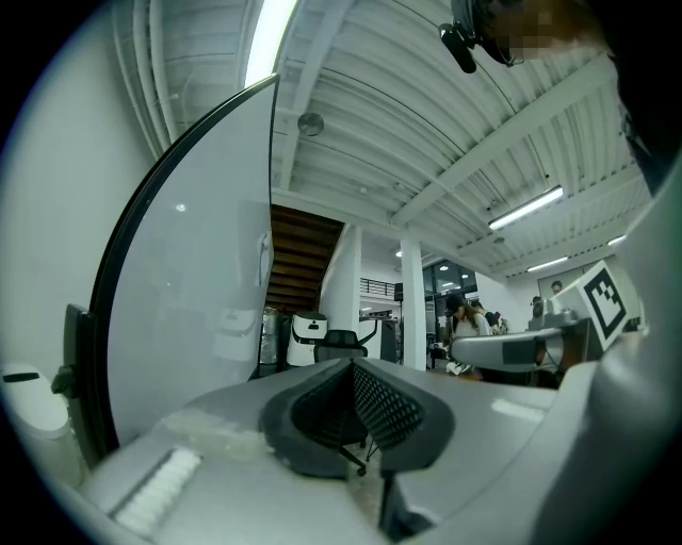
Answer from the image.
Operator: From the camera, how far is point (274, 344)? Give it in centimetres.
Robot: 211.9 cm
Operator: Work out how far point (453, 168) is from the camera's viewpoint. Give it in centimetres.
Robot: 138.8 cm
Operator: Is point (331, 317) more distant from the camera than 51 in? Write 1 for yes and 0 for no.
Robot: 1
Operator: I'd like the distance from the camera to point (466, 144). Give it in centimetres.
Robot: 113.5 cm
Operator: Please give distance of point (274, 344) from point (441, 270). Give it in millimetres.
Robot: 6562 mm
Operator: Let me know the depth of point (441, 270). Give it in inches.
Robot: 240.6 in
